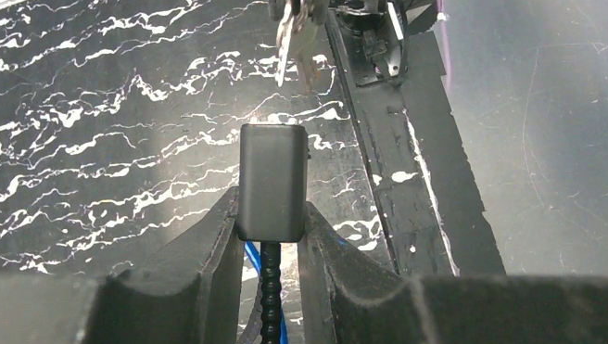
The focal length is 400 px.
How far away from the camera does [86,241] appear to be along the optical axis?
0.563 metres

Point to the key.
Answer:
(291, 20)

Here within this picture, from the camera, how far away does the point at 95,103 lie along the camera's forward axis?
0.594 meters

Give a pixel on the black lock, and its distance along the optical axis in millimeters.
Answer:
(272, 180), 102 millimeters

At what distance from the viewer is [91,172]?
0.578m

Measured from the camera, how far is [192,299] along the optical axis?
0.205 feet

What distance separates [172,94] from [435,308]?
1.952 ft

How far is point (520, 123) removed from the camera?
1.670ft

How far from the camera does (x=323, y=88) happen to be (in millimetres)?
548

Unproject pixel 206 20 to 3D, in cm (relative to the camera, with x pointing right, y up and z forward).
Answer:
(-14.8, 22.8, 58.8)

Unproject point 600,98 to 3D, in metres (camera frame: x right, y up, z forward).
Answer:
(0.356, 0.089, 0.501)

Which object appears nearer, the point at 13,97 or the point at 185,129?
the point at 185,129

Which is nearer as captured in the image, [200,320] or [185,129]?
[200,320]

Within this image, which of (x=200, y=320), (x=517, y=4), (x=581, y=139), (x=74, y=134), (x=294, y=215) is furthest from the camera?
(x=74, y=134)

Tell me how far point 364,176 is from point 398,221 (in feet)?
0.227

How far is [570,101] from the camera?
505 millimetres

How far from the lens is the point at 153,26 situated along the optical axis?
0.599 metres

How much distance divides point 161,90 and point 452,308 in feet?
1.992
